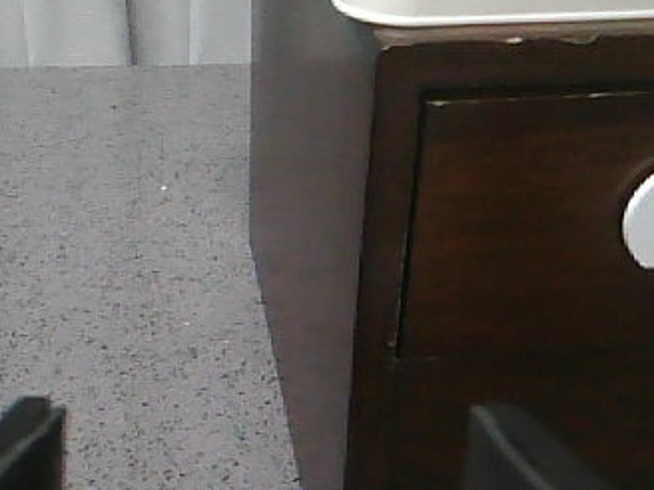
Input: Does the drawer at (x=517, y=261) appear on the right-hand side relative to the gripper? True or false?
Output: True
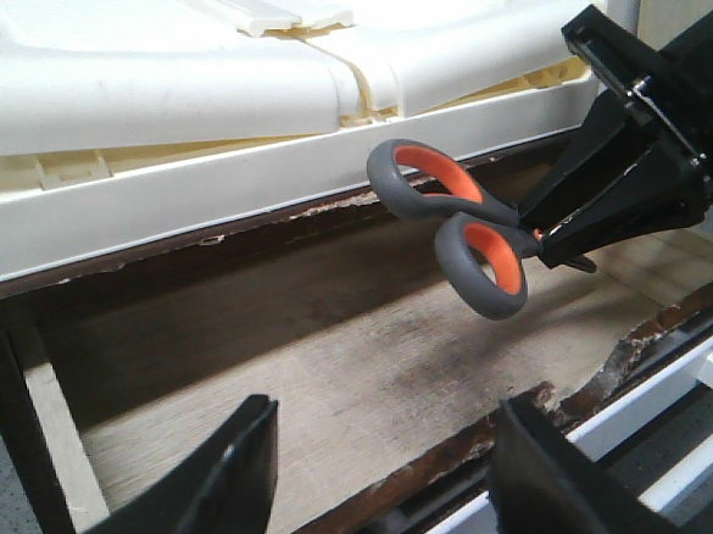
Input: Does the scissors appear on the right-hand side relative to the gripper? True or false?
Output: True
